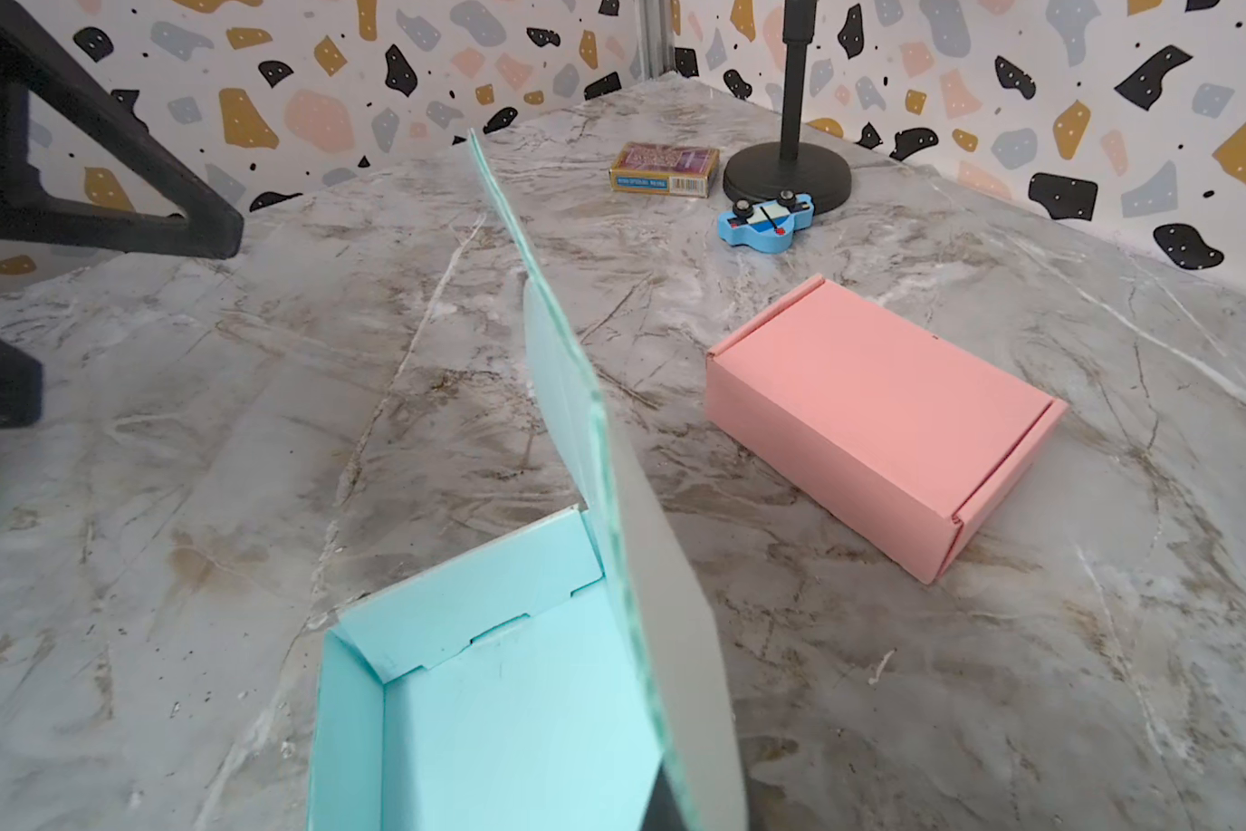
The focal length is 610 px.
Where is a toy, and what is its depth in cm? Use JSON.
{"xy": [760, 227], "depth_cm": 47.2}
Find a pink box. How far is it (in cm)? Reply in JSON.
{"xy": [881, 415], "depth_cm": 29.7}
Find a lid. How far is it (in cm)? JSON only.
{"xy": [706, 777], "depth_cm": 7.5}
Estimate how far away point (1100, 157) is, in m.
0.49
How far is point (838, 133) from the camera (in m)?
0.67
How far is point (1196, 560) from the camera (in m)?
0.29
